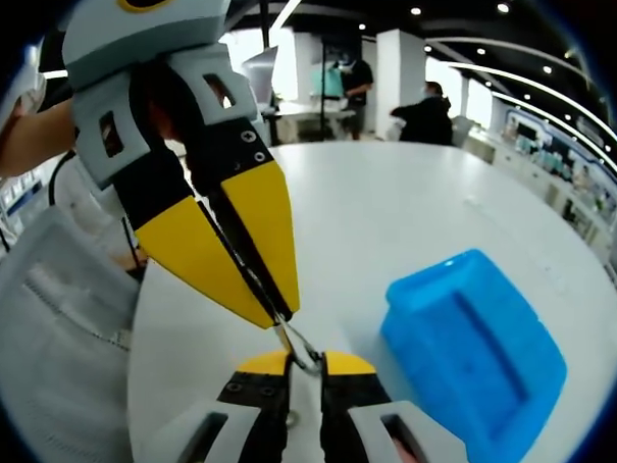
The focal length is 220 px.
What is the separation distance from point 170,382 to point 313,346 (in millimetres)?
130

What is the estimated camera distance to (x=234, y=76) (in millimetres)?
74

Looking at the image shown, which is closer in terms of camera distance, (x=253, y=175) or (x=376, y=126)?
(x=253, y=175)

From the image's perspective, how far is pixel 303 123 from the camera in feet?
7.735

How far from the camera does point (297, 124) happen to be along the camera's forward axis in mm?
2414

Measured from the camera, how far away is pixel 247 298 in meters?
0.060

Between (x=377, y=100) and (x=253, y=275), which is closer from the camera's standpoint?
(x=253, y=275)

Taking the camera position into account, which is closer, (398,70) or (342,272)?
(342,272)

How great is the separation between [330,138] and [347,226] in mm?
2144

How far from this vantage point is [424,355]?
4.15 inches

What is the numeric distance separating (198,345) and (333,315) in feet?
0.413

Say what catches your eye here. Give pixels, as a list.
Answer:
- tweezers (300,344)

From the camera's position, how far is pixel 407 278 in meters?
0.145

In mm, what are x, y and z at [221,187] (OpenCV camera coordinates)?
(-27, -14, 64)

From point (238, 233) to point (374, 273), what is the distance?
187mm

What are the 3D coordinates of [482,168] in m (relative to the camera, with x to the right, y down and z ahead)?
(0.666, -0.252, 0.602)

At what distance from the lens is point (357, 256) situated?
24.5 cm

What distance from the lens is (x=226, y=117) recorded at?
6.9 centimetres
